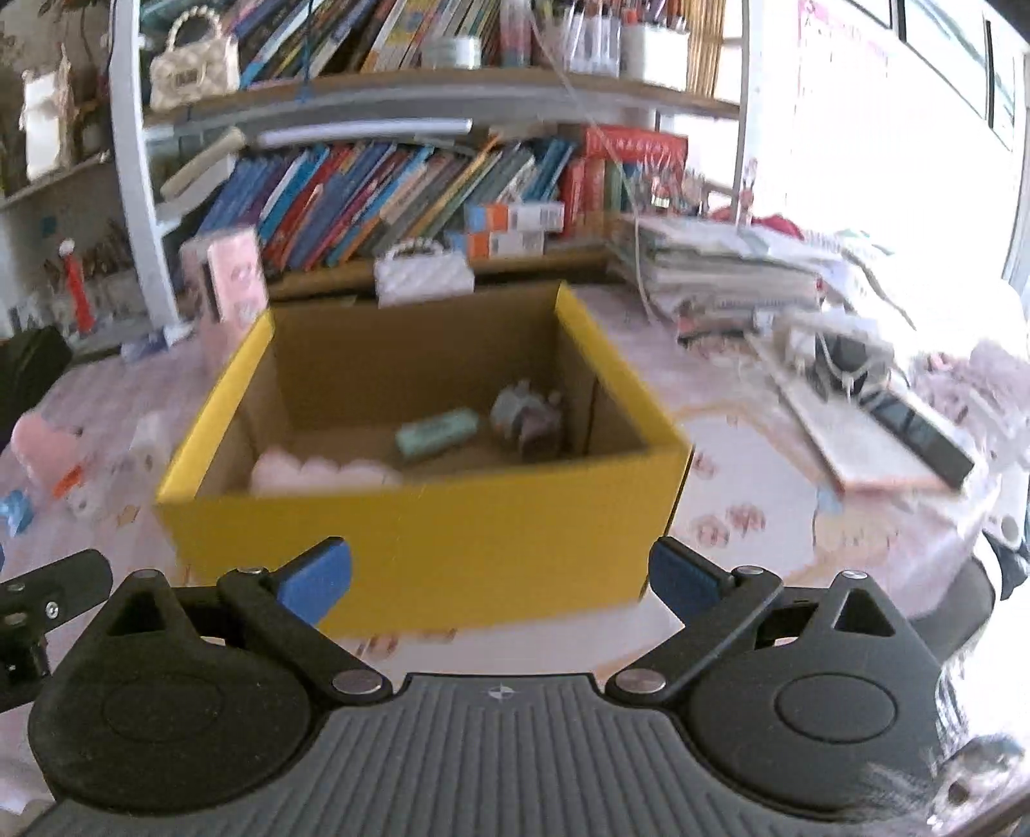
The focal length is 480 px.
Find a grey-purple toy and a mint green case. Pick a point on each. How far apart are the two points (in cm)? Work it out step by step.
Grey-purple toy: pixel (528, 419), depth: about 35.7 cm
Mint green case: pixel (438, 432), depth: about 37.0 cm
Gap in the image plane: about 6.9 cm
Depth gap = 37.0 - 35.7 = 1.3 cm
Total distance = sqrt(gap in the image plane^2 + depth gap^2) = sqrt(6.9^2 + 1.3^2) = 7.0 cm
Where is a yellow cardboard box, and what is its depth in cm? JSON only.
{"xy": [419, 535], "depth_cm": 19.6}
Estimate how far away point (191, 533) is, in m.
0.178
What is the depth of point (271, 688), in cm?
5.0
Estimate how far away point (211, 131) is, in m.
0.602
